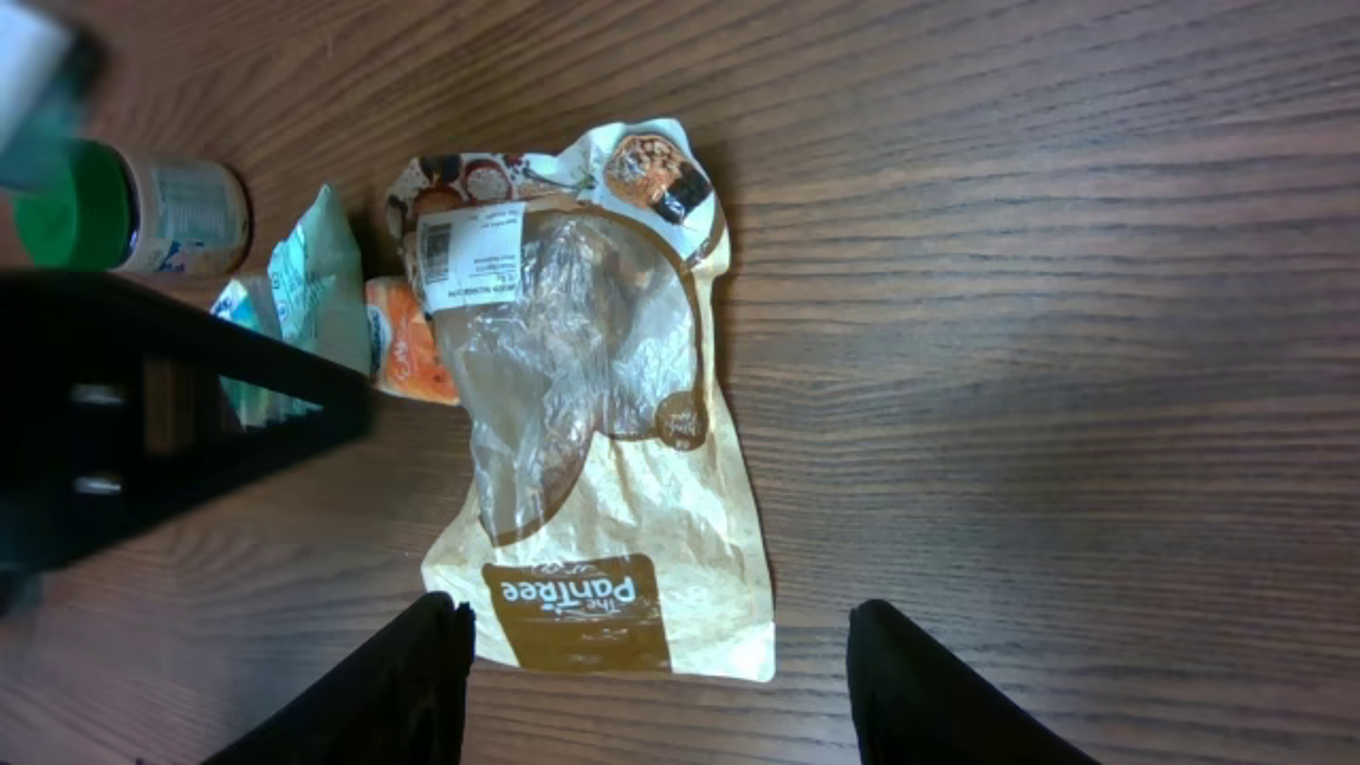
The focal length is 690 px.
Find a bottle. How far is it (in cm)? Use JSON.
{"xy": [130, 213], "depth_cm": 34.3}
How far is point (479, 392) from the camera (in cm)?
26.9
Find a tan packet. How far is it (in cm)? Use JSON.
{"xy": [598, 551], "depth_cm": 26.3}
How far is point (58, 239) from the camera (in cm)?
33.7
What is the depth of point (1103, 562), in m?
0.22
